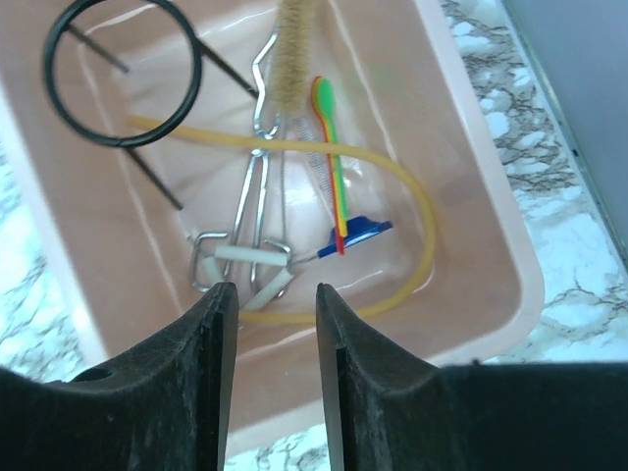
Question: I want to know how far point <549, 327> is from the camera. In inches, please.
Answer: 13.9

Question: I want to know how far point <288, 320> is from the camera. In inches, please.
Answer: 12.8

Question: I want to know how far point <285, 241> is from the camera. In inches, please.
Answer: 13.2

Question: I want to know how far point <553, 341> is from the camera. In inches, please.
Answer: 13.9

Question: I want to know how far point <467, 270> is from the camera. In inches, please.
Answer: 10.0

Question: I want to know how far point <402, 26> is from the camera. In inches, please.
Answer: 8.6

